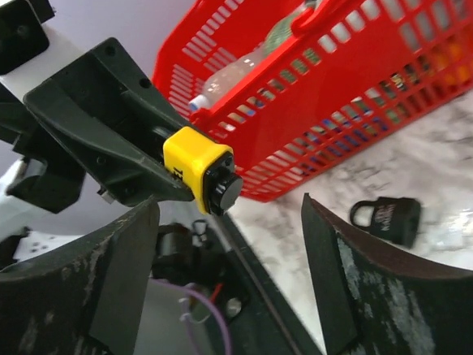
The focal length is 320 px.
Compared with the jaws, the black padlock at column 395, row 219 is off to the right.
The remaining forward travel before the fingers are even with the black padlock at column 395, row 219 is 0.10 m.
